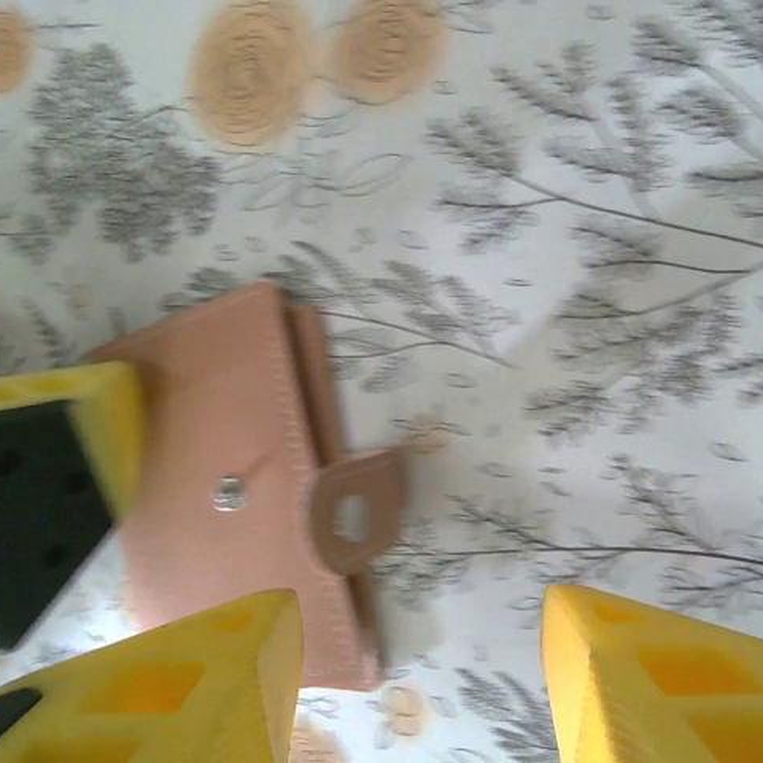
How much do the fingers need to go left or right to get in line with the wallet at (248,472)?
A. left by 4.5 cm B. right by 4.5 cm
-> A
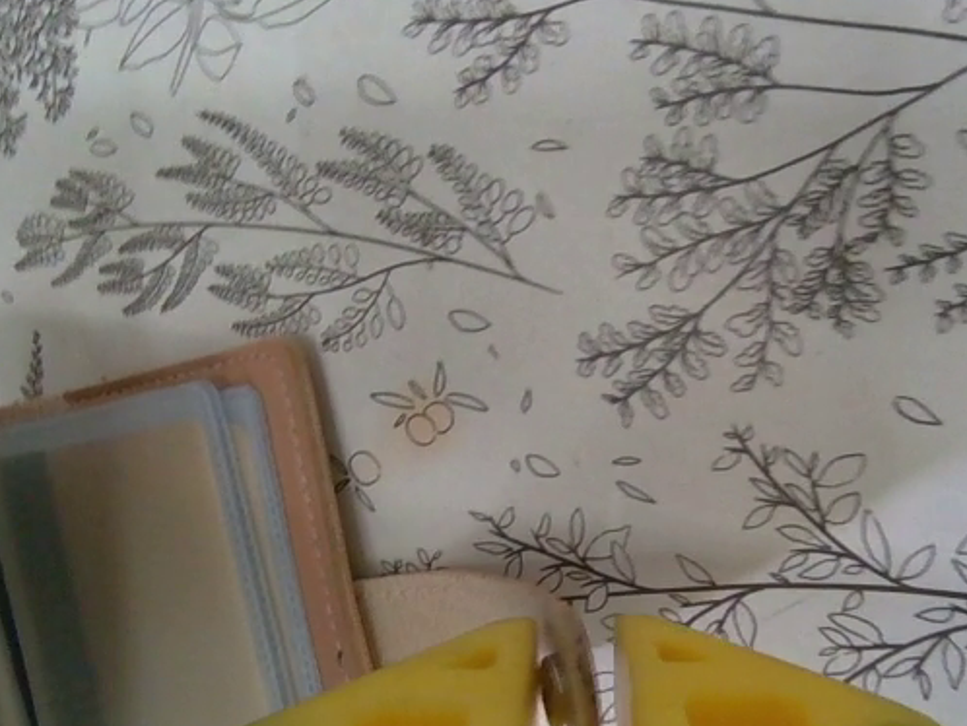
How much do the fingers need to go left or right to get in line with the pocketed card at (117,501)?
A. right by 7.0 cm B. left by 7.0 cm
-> B
